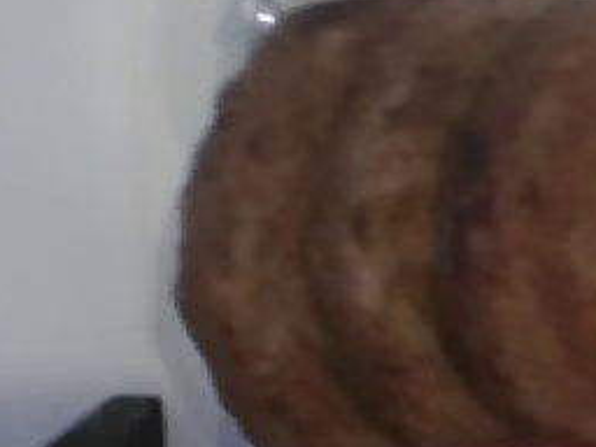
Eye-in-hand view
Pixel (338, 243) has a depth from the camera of 18.1 cm.
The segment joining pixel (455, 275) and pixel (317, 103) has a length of 3.6 cm.
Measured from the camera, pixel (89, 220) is 25.5 cm away.
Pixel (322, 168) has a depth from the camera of 18.4 cm.
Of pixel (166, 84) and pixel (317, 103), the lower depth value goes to pixel (317, 103).
